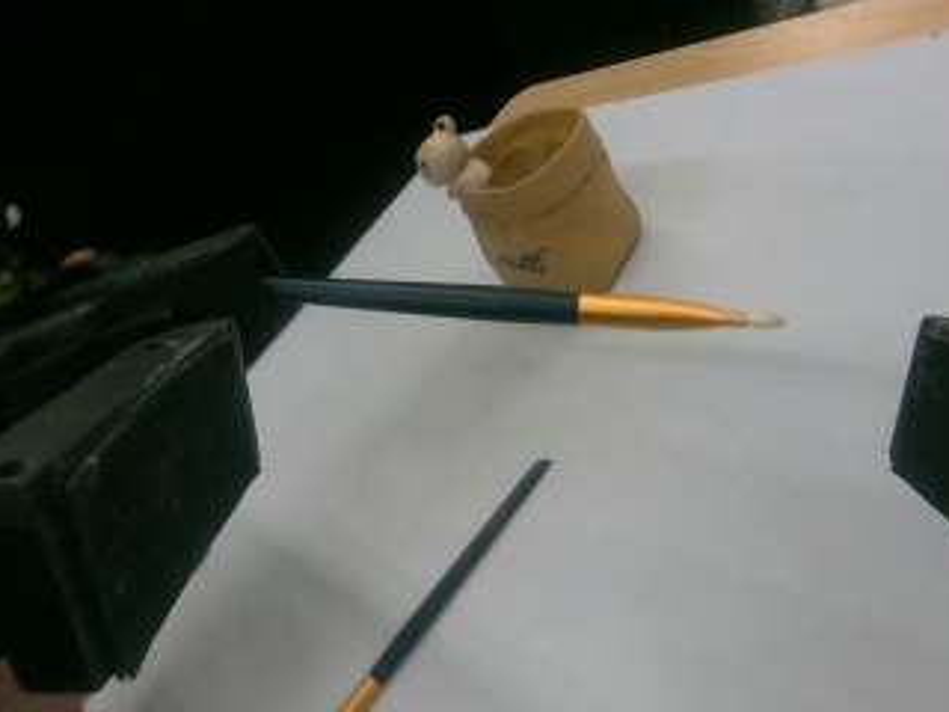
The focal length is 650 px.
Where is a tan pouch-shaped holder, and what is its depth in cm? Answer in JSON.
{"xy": [553, 212], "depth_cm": 29.9}
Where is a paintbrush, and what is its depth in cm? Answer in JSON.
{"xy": [312, 289], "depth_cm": 16.1}
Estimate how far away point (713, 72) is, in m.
0.460
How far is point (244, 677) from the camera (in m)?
0.287
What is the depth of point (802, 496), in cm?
20.8
